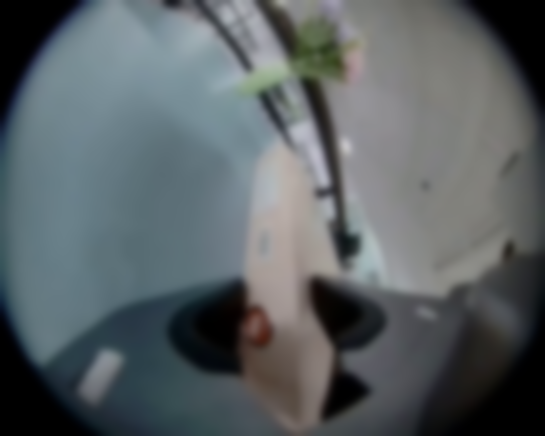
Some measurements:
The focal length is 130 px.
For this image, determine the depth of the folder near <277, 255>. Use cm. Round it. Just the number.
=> 10
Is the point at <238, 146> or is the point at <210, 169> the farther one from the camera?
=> point at <238, 146>
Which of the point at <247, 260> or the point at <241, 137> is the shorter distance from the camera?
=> point at <247, 260>
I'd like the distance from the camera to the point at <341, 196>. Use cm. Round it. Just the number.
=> 87
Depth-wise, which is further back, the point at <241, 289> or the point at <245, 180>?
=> point at <245, 180>
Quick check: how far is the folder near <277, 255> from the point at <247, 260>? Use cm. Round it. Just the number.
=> 3
